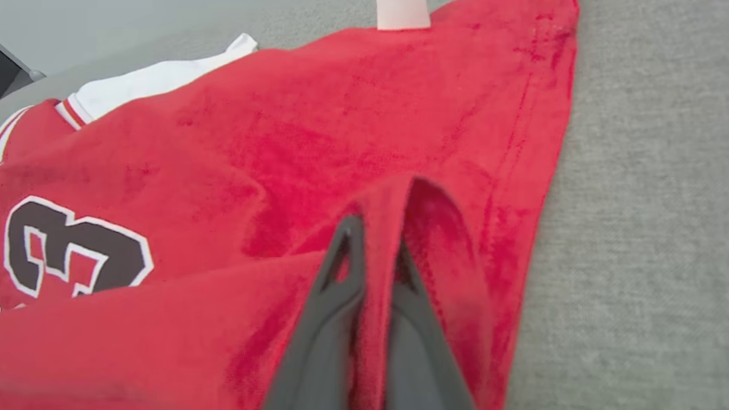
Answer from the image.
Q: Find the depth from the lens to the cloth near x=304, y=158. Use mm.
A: About 167 millimetres.
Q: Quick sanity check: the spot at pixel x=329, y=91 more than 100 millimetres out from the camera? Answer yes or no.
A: yes
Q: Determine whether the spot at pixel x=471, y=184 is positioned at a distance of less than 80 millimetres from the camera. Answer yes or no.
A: no
